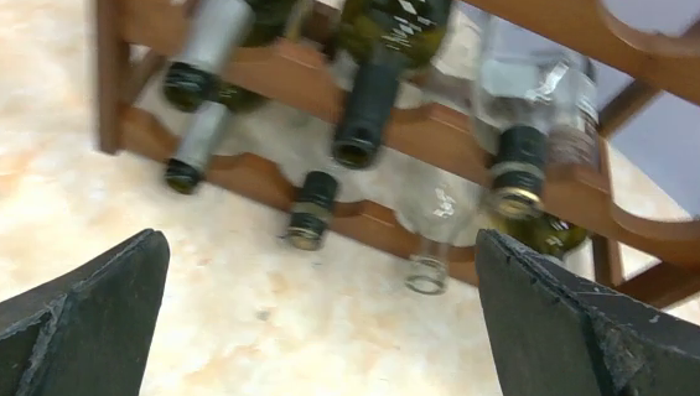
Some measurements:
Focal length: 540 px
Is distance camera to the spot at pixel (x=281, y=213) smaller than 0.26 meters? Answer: No.
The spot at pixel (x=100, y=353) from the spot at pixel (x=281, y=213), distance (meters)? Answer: 0.320 meters.
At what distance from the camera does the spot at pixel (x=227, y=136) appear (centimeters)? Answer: 44.0 centimeters.
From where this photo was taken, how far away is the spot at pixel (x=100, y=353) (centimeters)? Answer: 10.3 centimeters.
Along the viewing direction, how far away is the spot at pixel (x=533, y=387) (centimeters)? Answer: 11.4 centimeters.
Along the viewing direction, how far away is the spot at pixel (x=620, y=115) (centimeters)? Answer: 49.3 centimeters.
